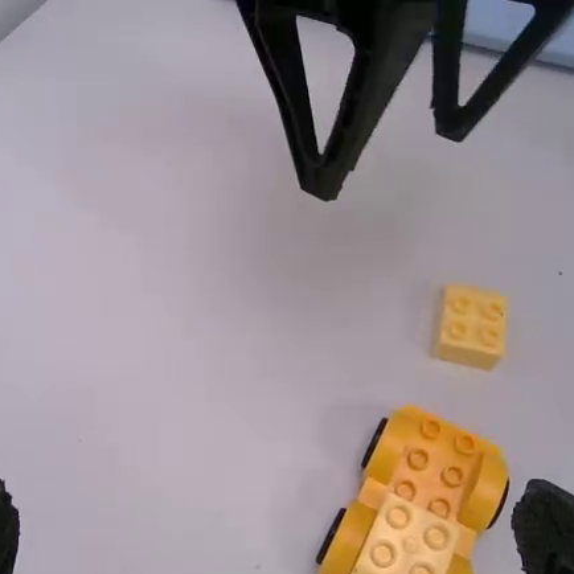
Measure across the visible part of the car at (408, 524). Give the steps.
True size ≈ 5.3 cm
Endpoints: (355, 499), (473, 555)
Apparent size = √((473 − 355)² + (555 − 499)²) = 131 px
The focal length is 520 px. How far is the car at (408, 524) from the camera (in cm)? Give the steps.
Depth = focal length × true size ÷ apparent size = 520 × 5.3 ÷ 131 = 21.0 cm
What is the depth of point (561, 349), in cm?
28.0
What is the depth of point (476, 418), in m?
0.264
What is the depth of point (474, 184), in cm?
34.2
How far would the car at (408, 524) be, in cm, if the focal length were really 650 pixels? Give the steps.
Depth = focal length × true size ÷ apparent size = 650 × 5.3 ÷ 131 = 26.3 cm
